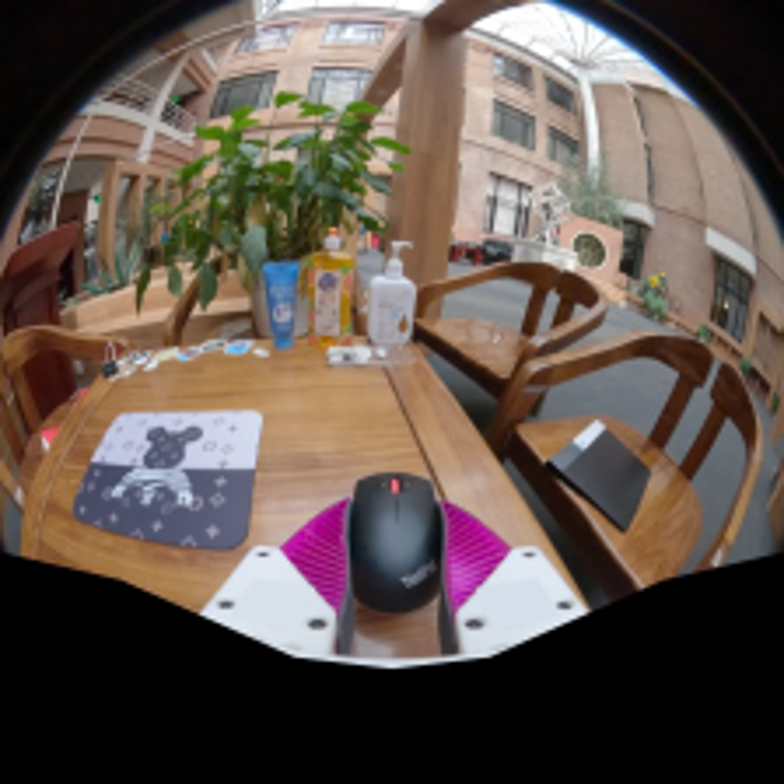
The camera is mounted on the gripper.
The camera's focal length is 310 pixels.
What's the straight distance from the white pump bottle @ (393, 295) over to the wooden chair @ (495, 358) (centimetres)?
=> 58.4 cm
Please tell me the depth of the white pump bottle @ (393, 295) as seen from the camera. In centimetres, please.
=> 54.4 cm
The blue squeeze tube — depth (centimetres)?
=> 49.5 cm
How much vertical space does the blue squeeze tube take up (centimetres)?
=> 15.2 cm
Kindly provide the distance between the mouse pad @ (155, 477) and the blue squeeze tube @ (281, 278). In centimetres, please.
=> 39.0 cm
